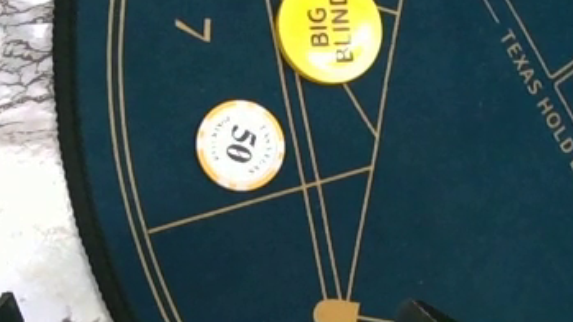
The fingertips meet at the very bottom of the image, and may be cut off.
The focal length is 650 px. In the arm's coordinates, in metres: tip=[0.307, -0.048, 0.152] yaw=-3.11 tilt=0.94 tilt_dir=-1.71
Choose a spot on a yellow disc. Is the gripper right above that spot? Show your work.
Yellow disc: pixel (329, 27)
Spot straight below the gripper: (150, 291)
Offset right in the picture ≈ 0.080 m
Offset up in the picture ≈ 0.120 m
Picture right, in the arm's axes = (cos(yaw), sin(yaw)) = (cos(-3.11), sin(-3.11)) = (-1.000, -0.032)
Picture up, in the arm's axes = (-sin(yaw), cos(yaw)) = (0.032, -1.000)
Move = offset right · picture right + offset up · picture up = 0.080 · (-1.000, -0.032) + 0.120 · (0.032, -1.000) = (-0.076, -0.123) m
New position = tip + move = (0.307, -0.048) + (-0.076, -0.123) = (0.231, -0.171) m
Distance to move = √((-0.076)² + (-0.123)²) = 0.145 m
Lined up (within 0.02 m)? 0.145 ≥ 0.02, so no
